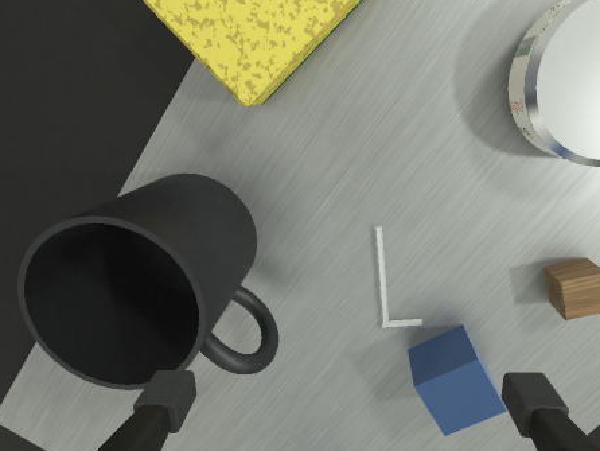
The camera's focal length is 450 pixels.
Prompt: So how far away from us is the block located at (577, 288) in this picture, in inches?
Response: 9.6 inches

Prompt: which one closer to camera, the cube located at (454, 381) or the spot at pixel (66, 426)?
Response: the cube located at (454, 381)

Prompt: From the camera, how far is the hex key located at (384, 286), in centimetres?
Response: 28.2 centimetres

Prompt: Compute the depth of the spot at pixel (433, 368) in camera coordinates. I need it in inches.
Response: 10.4 inches

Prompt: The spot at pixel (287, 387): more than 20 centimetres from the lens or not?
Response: yep

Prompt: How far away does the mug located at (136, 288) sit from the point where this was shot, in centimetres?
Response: 28.2 centimetres

